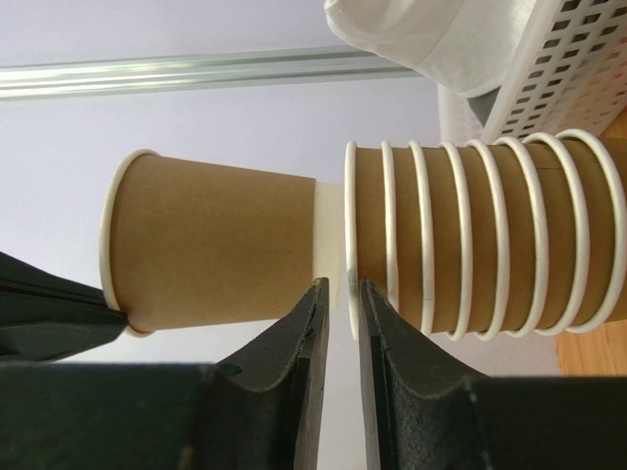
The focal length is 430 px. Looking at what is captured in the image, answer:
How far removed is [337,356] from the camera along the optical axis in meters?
0.429

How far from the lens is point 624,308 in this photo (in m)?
0.156

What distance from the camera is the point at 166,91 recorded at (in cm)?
57.1

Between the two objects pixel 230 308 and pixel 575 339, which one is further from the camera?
pixel 575 339

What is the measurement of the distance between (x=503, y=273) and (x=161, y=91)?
0.541m

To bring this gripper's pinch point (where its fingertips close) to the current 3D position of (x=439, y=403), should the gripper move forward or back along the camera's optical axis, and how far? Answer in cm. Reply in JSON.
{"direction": "back", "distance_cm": 11.0}

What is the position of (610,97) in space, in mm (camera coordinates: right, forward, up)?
(182, 245, 84)

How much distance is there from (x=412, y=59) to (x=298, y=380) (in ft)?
0.827

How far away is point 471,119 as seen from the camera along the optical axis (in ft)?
1.311

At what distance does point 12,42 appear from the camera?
556 mm

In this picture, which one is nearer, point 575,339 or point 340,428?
point 575,339

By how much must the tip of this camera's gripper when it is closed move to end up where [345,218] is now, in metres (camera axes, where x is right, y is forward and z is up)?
(0.001, 0.012, 0.027)

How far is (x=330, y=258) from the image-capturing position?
16.1 cm

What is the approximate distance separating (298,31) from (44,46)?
1.052ft

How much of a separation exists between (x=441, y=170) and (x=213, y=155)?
436mm

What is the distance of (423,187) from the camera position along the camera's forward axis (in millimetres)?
152

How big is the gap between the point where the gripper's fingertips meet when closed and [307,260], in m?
0.021

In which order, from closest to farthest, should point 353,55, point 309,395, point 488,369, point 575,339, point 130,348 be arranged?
1. point 309,395
2. point 575,339
3. point 488,369
4. point 130,348
5. point 353,55

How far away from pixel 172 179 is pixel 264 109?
1.329ft

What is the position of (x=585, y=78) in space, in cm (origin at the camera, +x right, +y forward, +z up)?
(14.7, 21.7, 8.5)

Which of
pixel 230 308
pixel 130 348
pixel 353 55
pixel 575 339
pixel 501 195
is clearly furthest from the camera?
pixel 353 55

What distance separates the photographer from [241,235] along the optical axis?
162 millimetres

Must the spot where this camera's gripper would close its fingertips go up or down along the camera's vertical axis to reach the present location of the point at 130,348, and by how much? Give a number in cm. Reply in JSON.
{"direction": "down", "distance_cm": 10.7}

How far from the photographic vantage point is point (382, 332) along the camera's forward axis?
9.5cm

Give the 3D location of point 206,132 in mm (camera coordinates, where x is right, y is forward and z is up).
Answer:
(-136, 554, 131)

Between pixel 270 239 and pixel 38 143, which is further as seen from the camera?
pixel 38 143

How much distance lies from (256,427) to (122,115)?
1.978 ft
